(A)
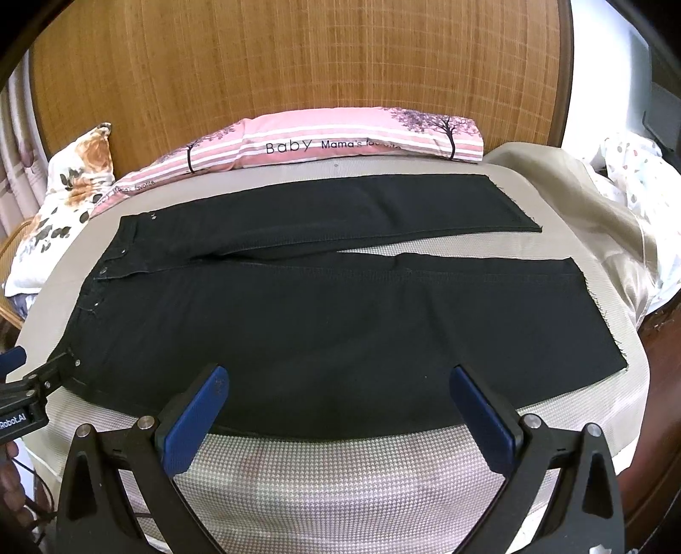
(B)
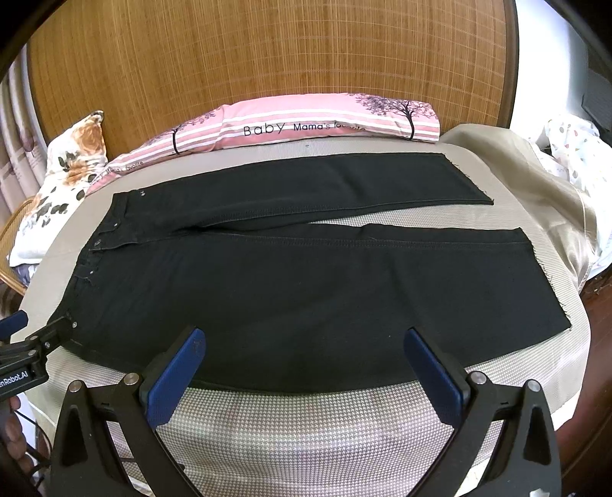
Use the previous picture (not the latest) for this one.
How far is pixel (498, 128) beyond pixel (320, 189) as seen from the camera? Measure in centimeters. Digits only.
11.8

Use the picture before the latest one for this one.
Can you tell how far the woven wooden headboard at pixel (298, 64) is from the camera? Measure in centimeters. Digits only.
47.0

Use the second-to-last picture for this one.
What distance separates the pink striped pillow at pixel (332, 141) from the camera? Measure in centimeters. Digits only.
46.9

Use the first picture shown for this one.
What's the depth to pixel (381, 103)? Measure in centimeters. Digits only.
55.1

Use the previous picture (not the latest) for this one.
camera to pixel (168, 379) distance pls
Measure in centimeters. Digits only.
20.2

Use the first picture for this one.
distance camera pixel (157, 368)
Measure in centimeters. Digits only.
20.9

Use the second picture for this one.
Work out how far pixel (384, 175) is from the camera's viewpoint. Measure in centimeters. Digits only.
38.0

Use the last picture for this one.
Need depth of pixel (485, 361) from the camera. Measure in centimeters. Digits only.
16.7

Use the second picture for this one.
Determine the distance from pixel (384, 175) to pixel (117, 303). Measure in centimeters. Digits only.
45.9

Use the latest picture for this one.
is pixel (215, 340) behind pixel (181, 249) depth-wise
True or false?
False.

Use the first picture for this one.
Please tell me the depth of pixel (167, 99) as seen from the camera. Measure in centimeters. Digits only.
48.2

